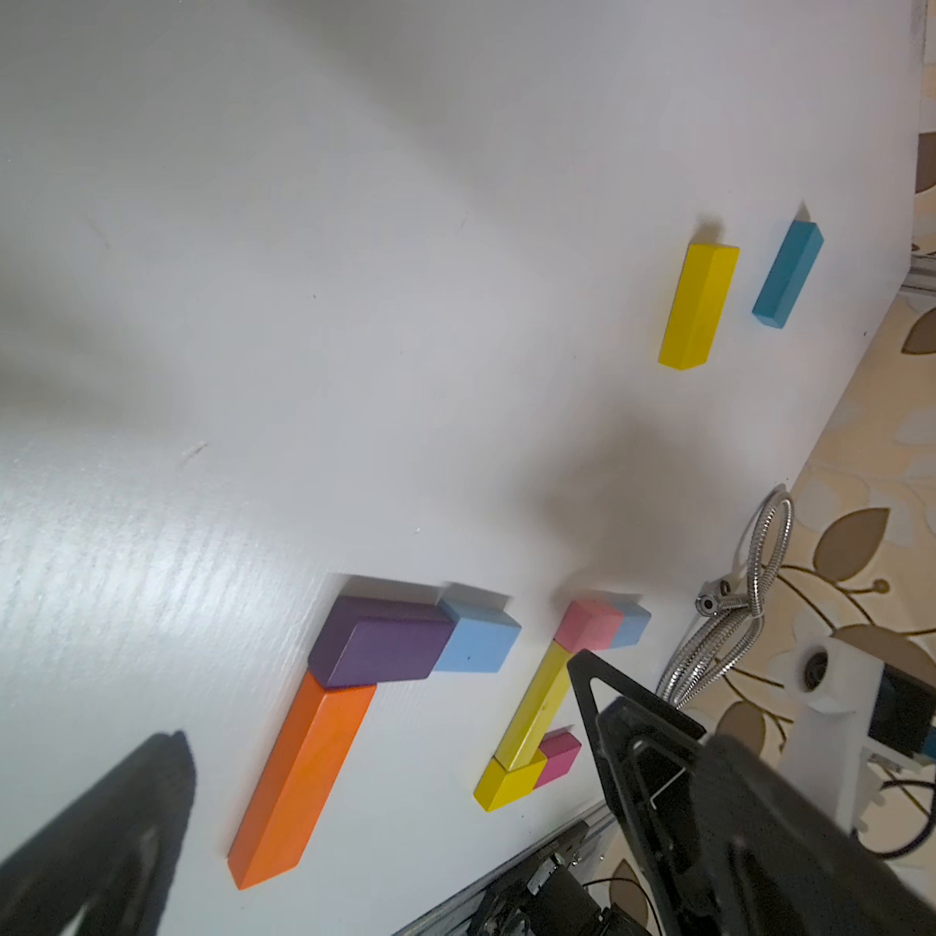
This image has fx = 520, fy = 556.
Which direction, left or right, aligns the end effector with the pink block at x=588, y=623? right
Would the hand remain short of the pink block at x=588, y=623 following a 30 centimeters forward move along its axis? no
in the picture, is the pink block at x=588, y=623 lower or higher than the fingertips higher
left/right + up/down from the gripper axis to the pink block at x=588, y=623 right by 9.4 centimeters, then down by 15.3 centimeters
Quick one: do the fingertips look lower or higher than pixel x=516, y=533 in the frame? lower
